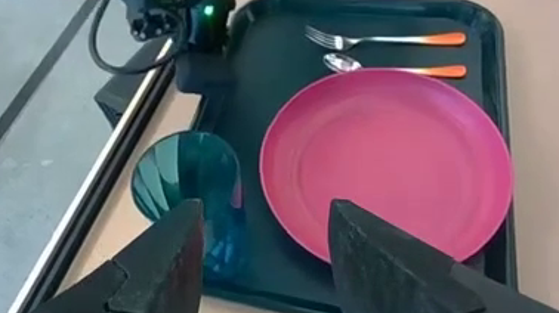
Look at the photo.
Q1. What's the fingertip-to-target distance if the target is the cup at (187, 167)?
A1. about 0.325 m

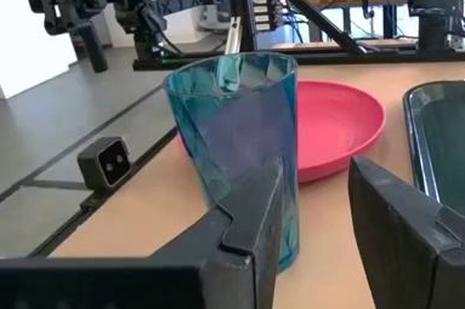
Q2. What's the fingertip-to-target distance if the target is the cup at (247, 136)?
A2. about 0.111 m

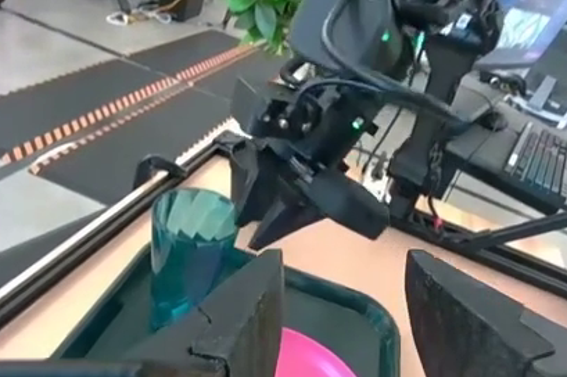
Q3. What's the fingertip-to-target distance if the target is the cup?
A3. about 0.385 m

